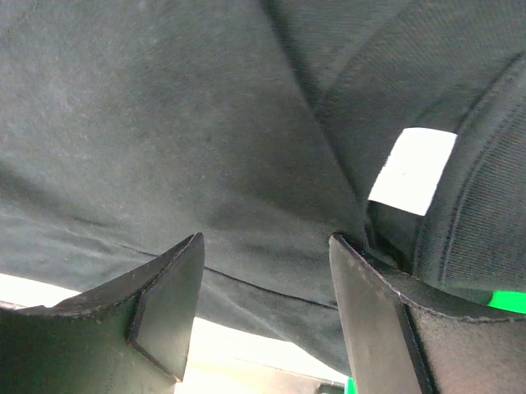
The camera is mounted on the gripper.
To centre the small white tag at column 408, row 180 in the frame, would a right or left pan of the camera help?
=> right
If the photo were rotated 180 degrees, which side would the small white tag at column 408, row 180 end up on, left or right?
=> left
